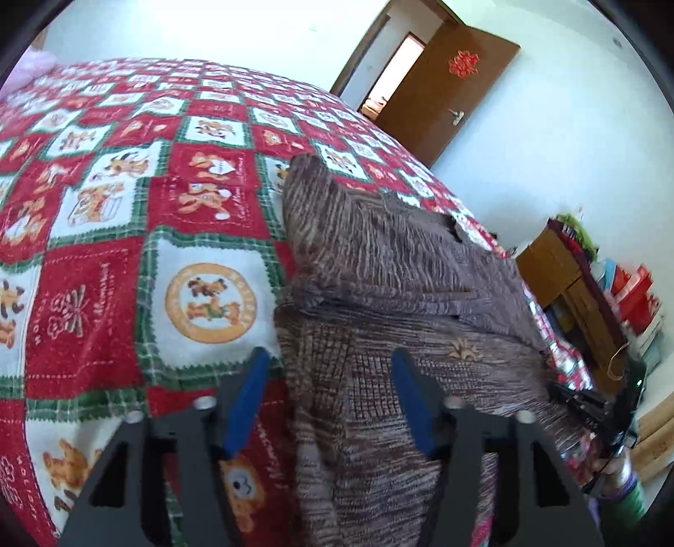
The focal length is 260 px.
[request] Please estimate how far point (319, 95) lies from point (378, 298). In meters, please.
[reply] The distance is about 0.924 meters.
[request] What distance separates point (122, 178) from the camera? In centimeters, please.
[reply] Approximately 14.8 centimeters.
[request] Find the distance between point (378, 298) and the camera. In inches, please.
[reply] 6.6 inches or so.
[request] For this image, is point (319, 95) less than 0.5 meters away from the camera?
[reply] No
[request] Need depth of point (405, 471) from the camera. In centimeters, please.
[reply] Depth: 11.1 centimeters.
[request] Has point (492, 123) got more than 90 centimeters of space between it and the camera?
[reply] Yes
